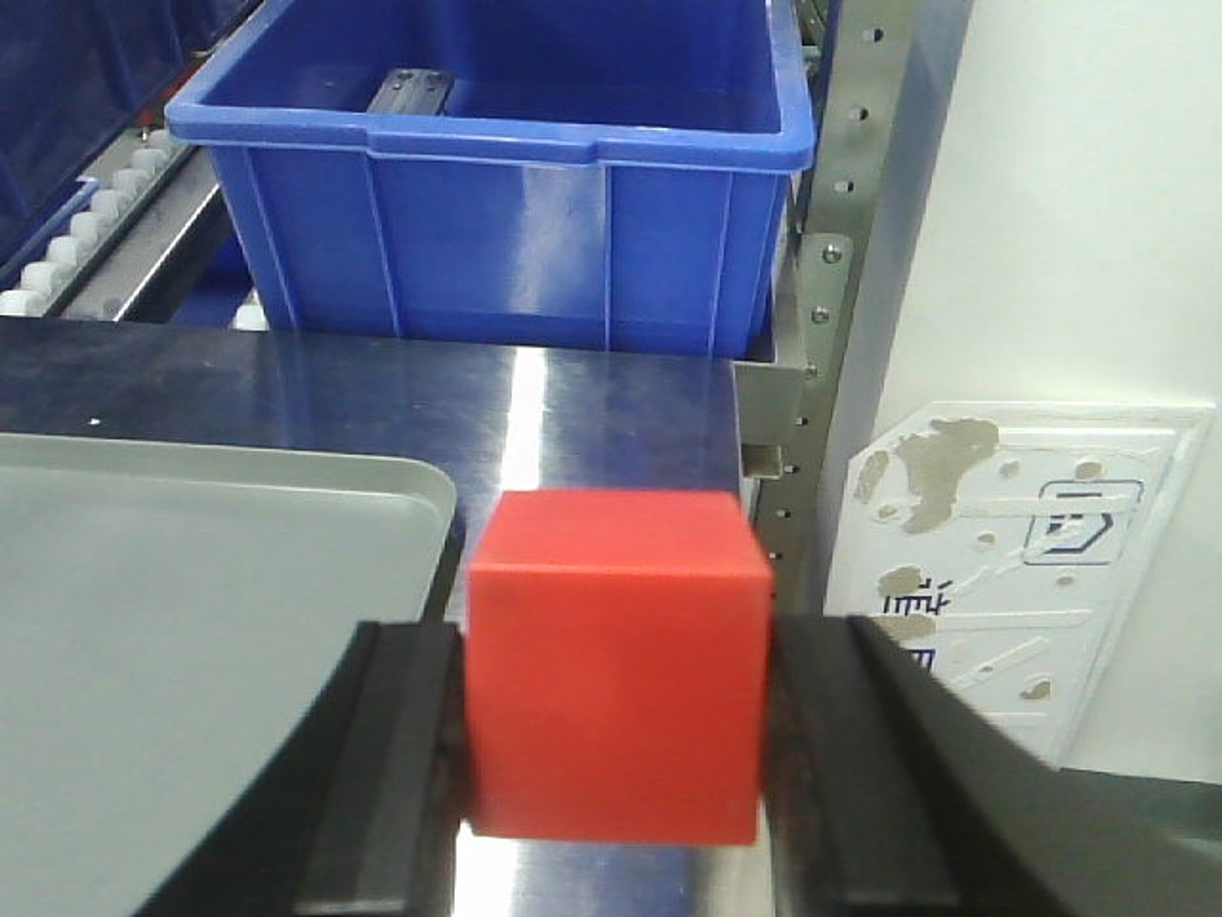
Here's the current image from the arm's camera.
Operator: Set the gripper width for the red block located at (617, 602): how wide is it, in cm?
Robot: Around 3.2 cm
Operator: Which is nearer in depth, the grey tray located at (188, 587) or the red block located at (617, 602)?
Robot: The red block
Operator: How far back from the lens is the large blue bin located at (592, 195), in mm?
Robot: Around 518 mm
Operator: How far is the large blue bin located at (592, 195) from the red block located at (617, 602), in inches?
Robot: Around 17.4 in
